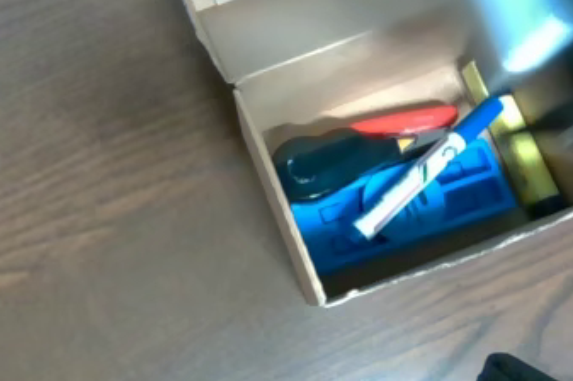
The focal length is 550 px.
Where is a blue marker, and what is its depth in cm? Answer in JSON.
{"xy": [425, 169], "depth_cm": 35.6}
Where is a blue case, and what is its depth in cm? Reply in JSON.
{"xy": [468, 196], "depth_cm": 37.1}
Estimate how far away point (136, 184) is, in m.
0.42
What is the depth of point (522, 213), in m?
0.38
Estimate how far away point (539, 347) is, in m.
0.37
